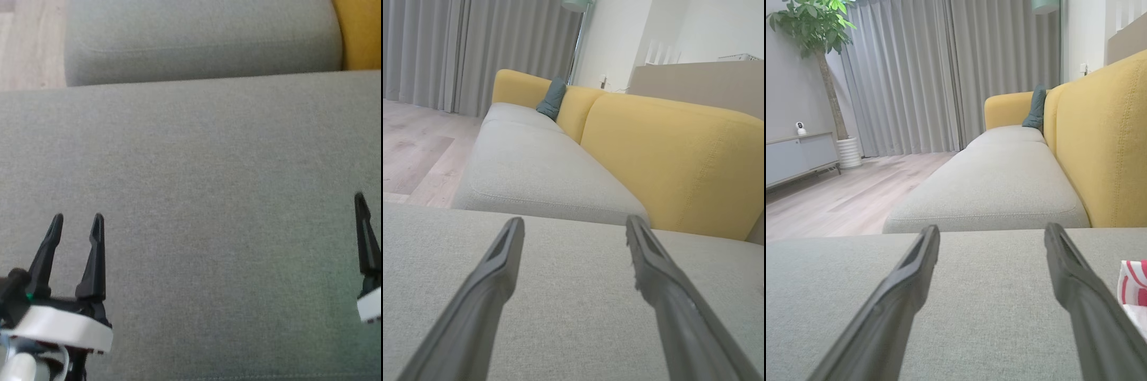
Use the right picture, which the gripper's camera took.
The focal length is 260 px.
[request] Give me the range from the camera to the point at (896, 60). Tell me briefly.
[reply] Looks like 3.86 m.
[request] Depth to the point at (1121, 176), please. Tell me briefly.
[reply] Depth: 0.50 m.
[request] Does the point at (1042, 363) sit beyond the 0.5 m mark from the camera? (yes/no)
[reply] No.
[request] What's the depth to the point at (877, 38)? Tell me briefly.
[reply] The depth is 3.83 m.
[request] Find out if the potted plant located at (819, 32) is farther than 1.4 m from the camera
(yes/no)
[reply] Yes.
